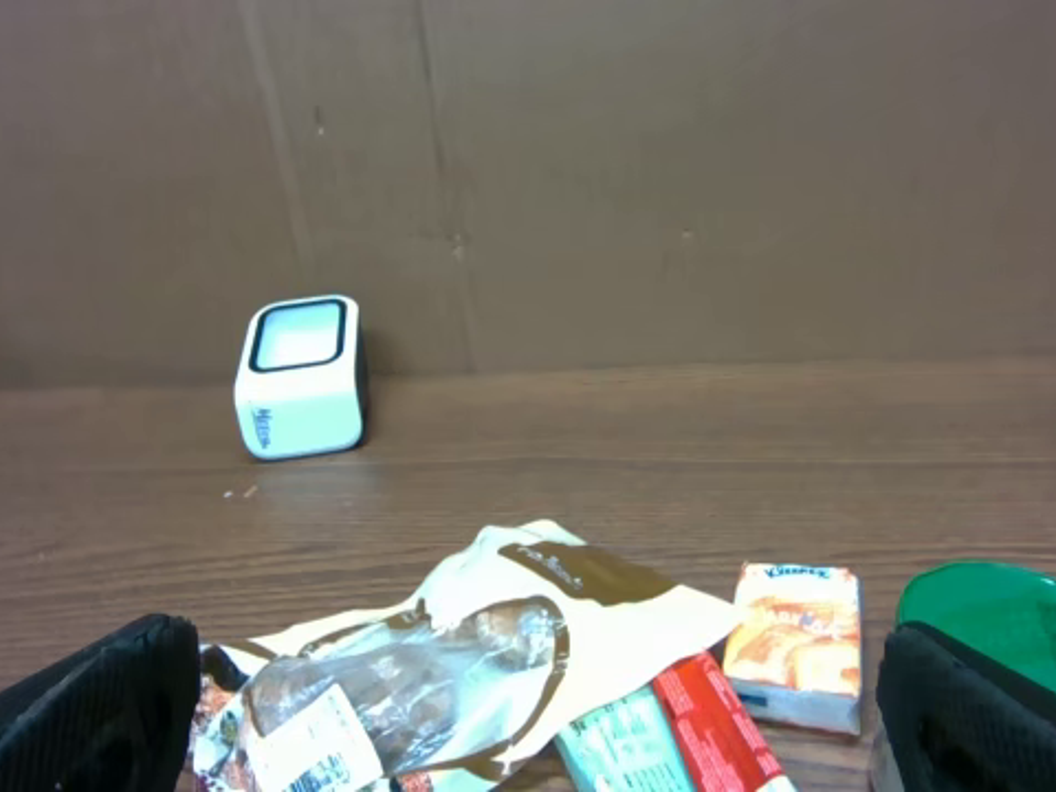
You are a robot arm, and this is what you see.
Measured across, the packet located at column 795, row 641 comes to 53 millimeters.
